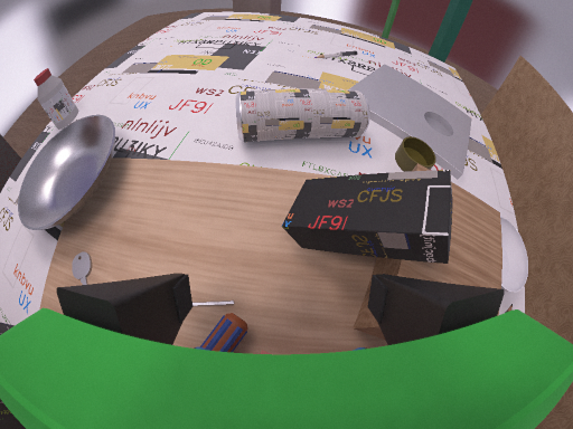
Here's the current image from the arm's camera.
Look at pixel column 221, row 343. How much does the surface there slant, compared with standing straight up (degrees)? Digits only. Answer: 82
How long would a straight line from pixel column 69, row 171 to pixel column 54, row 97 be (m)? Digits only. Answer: 0.150
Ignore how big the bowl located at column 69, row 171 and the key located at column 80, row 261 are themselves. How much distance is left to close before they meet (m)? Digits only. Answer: 0.035
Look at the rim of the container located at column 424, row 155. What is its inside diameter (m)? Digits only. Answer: 0.041
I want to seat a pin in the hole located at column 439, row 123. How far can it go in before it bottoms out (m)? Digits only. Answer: 0.011
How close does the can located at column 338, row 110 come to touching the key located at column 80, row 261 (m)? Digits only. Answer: 0.188
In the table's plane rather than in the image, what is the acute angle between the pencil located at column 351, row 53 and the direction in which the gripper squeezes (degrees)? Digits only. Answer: 31
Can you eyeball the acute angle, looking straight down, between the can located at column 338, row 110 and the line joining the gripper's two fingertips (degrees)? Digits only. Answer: 8
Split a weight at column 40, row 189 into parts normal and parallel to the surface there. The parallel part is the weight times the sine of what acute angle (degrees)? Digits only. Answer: 39
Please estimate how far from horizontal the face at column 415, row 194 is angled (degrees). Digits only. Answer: 40
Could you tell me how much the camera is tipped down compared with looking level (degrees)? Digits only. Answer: 62
